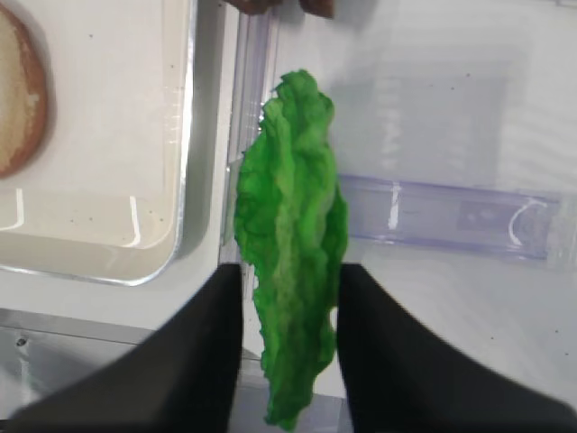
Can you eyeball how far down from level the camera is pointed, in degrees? 77
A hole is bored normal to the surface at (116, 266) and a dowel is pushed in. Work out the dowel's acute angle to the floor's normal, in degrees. 73
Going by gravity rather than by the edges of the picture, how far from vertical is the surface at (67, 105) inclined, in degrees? 89
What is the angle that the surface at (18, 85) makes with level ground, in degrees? 20
